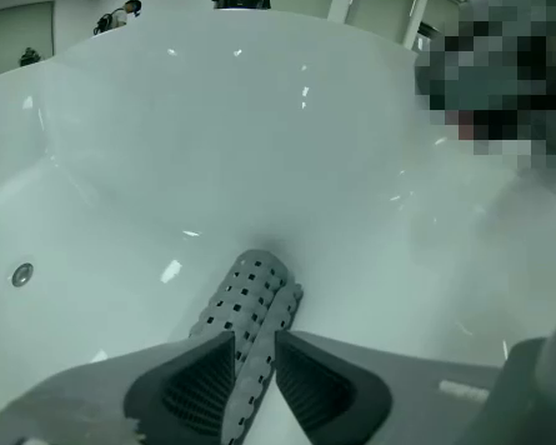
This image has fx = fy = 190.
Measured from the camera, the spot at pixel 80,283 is 26.0 cm away.
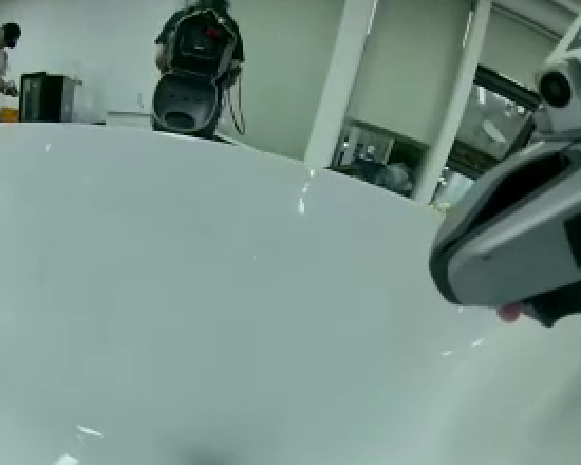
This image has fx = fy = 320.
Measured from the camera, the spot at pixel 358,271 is 33.9 cm away.
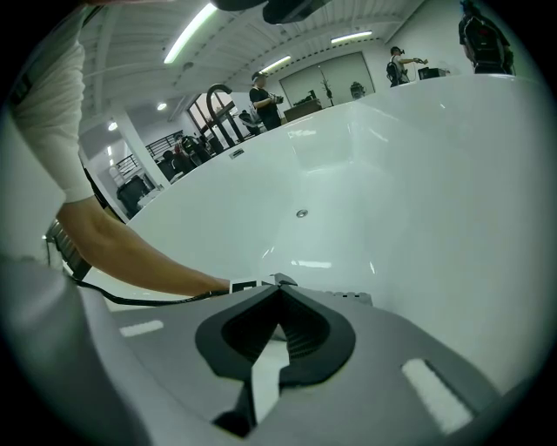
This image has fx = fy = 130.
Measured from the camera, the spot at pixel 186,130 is 611.1 cm away.
